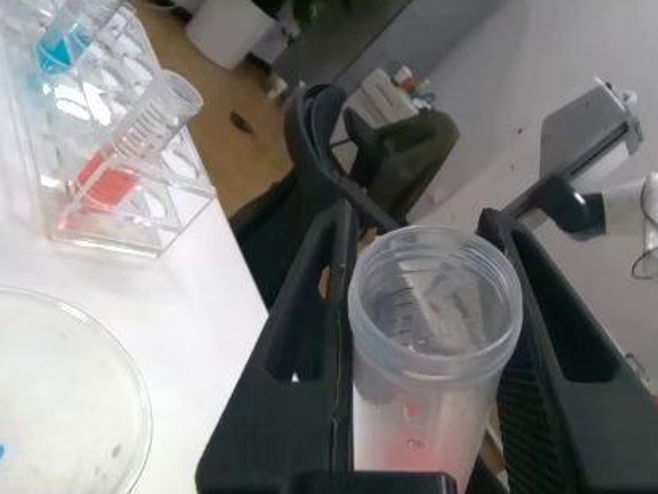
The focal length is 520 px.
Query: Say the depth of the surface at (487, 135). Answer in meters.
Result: The photo places the surface at (487, 135) at a depth of 3.28 meters.
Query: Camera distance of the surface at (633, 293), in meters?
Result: The distance between the lens and the surface at (633, 293) is 2.60 meters.
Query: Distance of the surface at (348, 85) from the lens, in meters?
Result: The distance between the lens and the surface at (348, 85) is 3.28 meters.
